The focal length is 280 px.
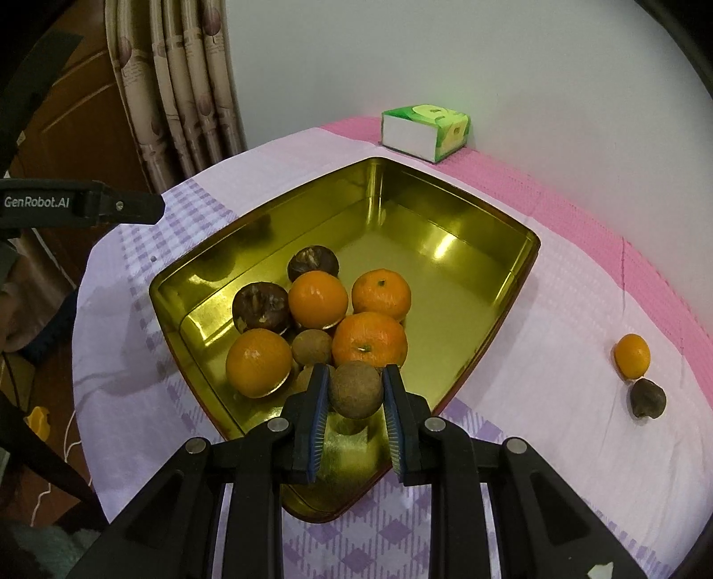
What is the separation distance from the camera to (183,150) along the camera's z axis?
75.7cm

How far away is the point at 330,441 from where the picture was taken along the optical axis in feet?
0.451

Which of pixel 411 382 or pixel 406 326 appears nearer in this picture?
pixel 411 382

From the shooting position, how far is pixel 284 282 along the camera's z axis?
0.205 meters

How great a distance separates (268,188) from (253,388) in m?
0.246

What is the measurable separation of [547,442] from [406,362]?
0.370 feet

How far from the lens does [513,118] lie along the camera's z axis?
1.005 ft

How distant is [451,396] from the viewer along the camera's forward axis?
0.107 m

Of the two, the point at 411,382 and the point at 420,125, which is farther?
the point at 420,125

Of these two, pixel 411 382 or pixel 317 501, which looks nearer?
pixel 317 501

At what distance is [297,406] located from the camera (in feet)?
0.296

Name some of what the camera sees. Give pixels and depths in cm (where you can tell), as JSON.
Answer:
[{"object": "gold tin", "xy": [512, 284]}, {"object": "brown fruit", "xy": [356, 389], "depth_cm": 10.4}]

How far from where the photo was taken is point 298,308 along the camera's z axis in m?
0.158

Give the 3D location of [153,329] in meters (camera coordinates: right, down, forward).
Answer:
(-0.164, 0.023, 0.179)

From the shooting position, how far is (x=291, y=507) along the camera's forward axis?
79 mm

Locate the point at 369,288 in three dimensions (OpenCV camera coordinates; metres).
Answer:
(0.009, -0.008, 0.166)

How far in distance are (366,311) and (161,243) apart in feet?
0.805

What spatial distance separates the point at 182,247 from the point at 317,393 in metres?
0.231
